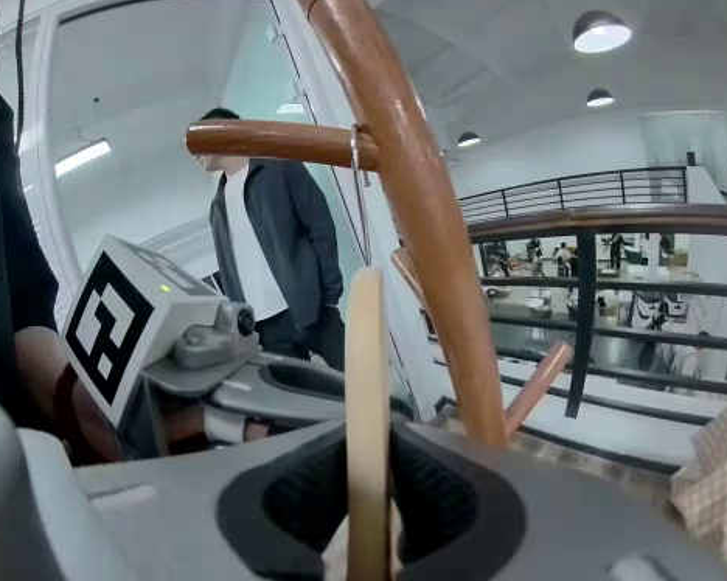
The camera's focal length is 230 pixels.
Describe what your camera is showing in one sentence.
A gripper holds a pale wooden piece near a brown wooden rack with a metal hook on one peg, while a person in a dark jacket stands behind and a railing overlooks a lower floor with people on it.

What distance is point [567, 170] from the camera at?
~430.4 cm

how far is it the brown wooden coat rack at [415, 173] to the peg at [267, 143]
~6.8 cm

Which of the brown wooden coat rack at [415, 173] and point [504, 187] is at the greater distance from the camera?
Point [504, 187]

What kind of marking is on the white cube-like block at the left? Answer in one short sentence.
It has a square black-and-white marker pattern on it.

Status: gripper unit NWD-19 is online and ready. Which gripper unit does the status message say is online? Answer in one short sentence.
The unit online is NWD-19.

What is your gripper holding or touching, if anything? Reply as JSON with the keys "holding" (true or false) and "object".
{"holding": true, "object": "pale wooden clothes hanger"}

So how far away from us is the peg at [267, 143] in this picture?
~9.3 cm

